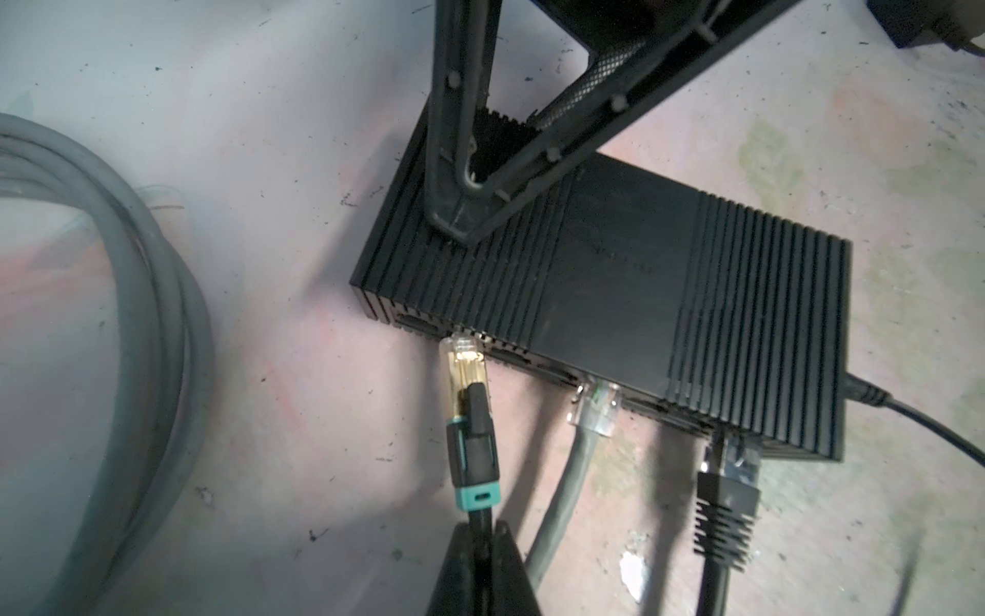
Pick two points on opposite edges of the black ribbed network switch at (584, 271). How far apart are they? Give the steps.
True size ≈ 15.0 cm
Opposite edges: (384, 202), (845, 363)
Size in the image = √((845 - 384)² + (363 - 202)²) = 488 px
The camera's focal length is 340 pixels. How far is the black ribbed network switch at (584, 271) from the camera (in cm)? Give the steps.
Distance from the camera = focal length × true size / size in the image = 340 × 15.0 / 488 = 10.5 cm
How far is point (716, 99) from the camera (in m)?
0.166
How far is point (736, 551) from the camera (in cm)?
9.9
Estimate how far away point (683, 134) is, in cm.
15.9
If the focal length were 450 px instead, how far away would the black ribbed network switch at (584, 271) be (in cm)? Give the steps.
Distance from the camera = focal length × true size / size in the image = 450 × 15.0 / 488 = 13.8 cm
